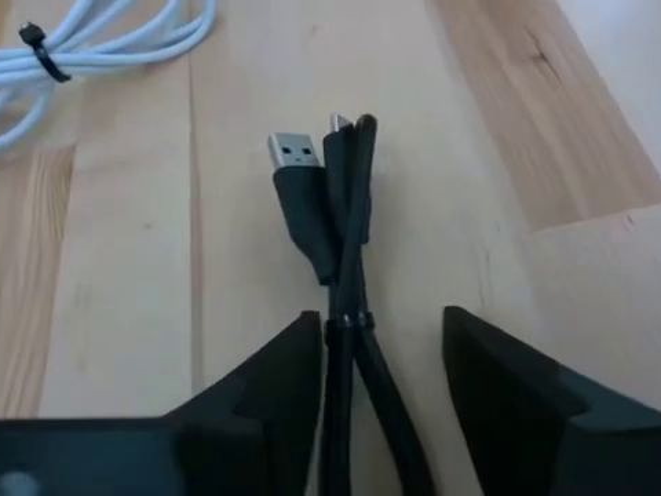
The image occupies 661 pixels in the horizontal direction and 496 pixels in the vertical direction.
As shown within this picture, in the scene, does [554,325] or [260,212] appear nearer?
[554,325]

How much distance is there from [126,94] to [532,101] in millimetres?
132

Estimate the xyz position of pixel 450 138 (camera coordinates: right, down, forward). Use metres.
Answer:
(0.033, -0.030, 0.123)

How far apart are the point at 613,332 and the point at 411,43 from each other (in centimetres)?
10.1

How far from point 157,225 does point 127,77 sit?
0.065m

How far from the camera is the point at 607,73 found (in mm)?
121

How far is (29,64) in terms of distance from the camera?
14.7cm

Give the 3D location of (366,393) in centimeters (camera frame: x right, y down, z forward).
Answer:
(0.8, 3.2, 9.7)

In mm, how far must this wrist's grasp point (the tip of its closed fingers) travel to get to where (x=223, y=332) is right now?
39

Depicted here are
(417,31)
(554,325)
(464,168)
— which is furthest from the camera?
(417,31)

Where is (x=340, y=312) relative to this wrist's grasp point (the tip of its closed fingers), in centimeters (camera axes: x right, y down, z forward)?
(-1.0, -0.6, -1.3)

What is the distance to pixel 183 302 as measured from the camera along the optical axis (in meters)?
0.119

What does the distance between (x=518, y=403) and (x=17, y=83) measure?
0.174 meters

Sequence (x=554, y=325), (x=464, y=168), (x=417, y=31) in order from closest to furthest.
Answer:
(x=554, y=325)
(x=464, y=168)
(x=417, y=31)

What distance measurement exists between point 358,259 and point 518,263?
39 mm

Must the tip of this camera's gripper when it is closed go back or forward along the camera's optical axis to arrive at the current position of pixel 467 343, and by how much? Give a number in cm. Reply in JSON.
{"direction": "back", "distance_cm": 2.2}

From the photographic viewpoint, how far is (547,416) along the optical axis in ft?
0.197

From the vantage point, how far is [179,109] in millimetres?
148

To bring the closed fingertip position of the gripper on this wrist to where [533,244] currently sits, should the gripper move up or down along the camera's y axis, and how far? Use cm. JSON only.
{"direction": "up", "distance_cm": 2.1}

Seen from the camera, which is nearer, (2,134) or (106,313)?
(106,313)

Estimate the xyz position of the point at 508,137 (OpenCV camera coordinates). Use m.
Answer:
(0.048, -0.030, 0.120)

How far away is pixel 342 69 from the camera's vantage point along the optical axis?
141mm

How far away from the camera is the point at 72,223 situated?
0.451 ft

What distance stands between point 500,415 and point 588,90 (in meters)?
0.095

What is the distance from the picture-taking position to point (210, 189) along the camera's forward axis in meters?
0.132

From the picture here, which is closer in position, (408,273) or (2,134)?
(408,273)

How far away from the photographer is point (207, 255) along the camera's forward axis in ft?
0.405
